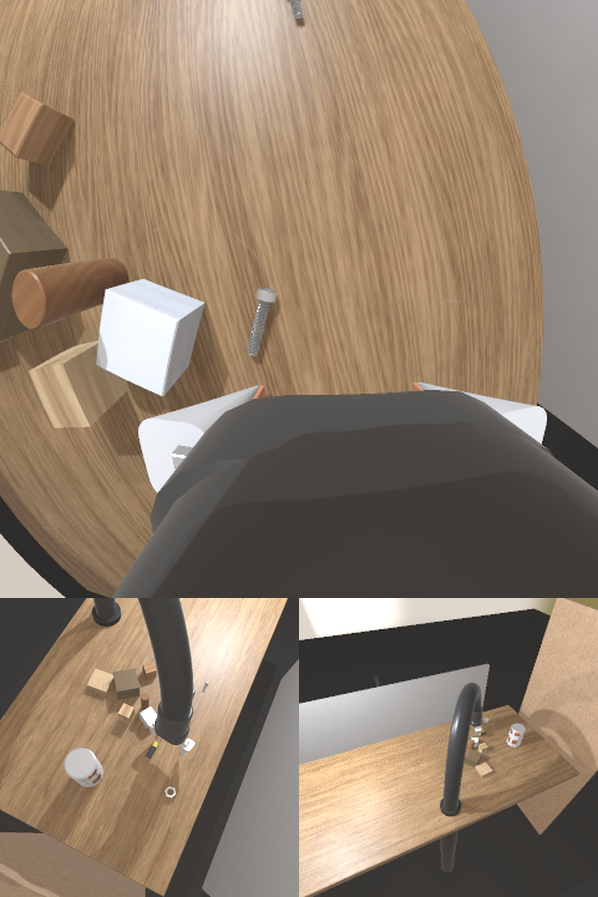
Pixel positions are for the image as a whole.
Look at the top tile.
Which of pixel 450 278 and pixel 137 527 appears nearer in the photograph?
pixel 450 278

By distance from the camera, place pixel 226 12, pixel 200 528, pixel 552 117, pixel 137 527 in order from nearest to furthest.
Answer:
pixel 200 528
pixel 226 12
pixel 137 527
pixel 552 117

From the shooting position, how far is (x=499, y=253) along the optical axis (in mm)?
142

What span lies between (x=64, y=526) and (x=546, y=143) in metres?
0.842

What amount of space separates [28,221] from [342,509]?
200 mm

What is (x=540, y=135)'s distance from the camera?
0.336 meters

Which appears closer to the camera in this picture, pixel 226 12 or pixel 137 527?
pixel 226 12

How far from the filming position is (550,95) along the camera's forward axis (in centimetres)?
27.6

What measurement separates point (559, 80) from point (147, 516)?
2.354 ft

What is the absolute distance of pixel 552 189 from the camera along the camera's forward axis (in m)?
0.352

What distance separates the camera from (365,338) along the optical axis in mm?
151

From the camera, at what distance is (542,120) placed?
31.6 centimetres

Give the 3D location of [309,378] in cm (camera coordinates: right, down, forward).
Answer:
(0.5, 4.1, 15.4)

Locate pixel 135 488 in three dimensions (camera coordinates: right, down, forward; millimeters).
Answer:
(-124, 140, 173)

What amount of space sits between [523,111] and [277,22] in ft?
1.624

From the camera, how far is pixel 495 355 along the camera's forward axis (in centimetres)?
15.4

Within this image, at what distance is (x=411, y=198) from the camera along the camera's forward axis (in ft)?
0.451
